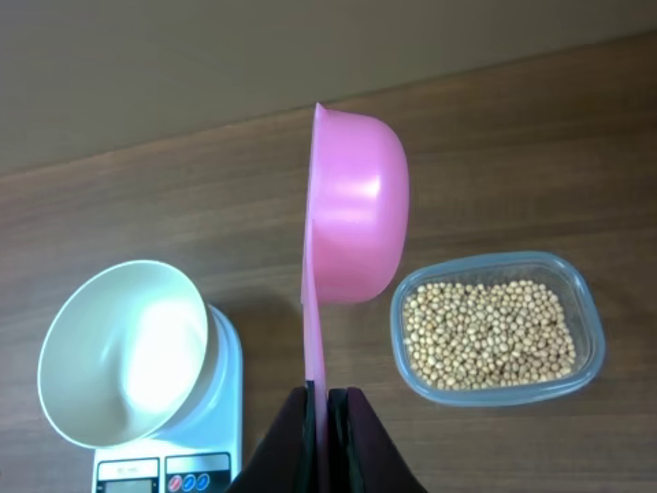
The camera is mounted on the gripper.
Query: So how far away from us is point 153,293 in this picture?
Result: 17.8 inches
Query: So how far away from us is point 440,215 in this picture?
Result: 19.3 inches
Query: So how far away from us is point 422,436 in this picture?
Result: 15.8 inches
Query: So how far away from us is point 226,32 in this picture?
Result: 19.6 inches
